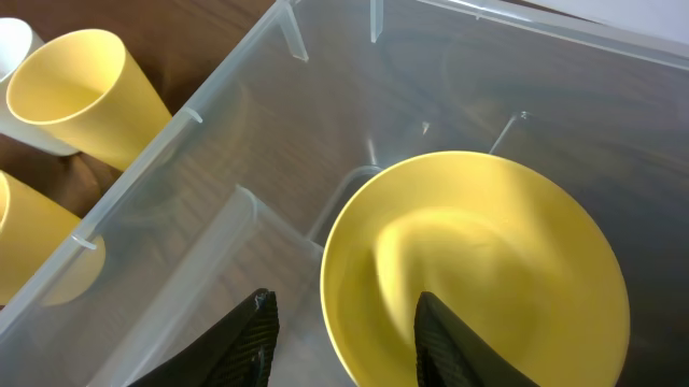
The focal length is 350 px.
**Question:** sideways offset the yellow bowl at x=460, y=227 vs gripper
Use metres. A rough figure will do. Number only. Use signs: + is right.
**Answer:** 0.05

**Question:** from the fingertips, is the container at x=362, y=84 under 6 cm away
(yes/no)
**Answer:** no

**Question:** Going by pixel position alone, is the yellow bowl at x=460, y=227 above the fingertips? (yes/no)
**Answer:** yes

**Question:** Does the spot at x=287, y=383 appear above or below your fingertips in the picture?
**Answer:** below

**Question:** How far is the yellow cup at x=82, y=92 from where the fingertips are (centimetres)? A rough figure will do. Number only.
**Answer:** 25

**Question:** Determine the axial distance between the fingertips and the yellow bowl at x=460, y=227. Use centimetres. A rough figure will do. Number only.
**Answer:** 7

